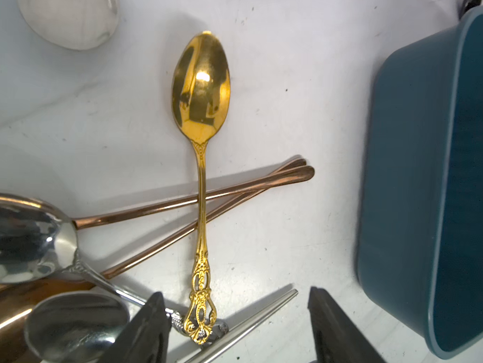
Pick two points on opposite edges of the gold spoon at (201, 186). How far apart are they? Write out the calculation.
Actual size: about 17.1 cm
Edges: (201, 33), (201, 344)
Size in the image = 344 - 33 = 311 px
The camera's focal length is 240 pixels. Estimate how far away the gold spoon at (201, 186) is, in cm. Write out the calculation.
Distance = focal length * actual size / size in the image = 240 * 17.1 / 311 = 13.2 cm
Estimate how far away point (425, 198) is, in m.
0.166
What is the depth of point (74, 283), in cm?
11.5
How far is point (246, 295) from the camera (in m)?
0.170
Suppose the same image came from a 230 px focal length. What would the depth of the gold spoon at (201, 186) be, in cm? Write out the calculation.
Distance = focal length * actual size / size in the image = 230 * 17.1 / 311 = 12.6 cm
